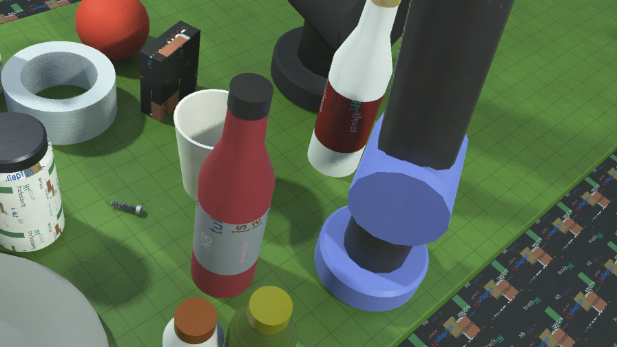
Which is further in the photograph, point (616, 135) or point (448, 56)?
point (616, 135)

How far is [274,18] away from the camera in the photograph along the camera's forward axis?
87.4cm

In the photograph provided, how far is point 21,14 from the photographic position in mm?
2048

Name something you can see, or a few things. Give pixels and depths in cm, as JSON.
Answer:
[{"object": "bolt", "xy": [127, 206], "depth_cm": 61.2}, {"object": "bottle", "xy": [234, 193], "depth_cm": 46.6}, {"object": "box", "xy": [169, 69], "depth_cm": 66.2}]

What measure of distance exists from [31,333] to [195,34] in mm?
345

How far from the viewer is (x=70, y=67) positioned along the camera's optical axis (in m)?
0.69

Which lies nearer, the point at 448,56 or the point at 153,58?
the point at 448,56

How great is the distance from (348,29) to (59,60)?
0.32 metres

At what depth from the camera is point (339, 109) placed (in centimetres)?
62.7

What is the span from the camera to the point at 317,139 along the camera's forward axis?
2.219 ft

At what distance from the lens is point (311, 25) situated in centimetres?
72.0

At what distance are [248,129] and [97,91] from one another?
0.29m

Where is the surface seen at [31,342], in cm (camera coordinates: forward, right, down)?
(51.0, -22.6, 13.8)

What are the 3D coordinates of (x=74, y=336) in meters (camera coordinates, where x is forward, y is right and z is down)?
(0.511, -0.192, 0.133)

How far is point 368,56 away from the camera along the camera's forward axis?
58.3cm

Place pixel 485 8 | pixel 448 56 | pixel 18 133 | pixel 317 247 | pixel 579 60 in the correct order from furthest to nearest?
1. pixel 579 60
2. pixel 317 247
3. pixel 18 133
4. pixel 448 56
5. pixel 485 8

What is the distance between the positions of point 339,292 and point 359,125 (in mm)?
172

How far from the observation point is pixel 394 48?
0.88m
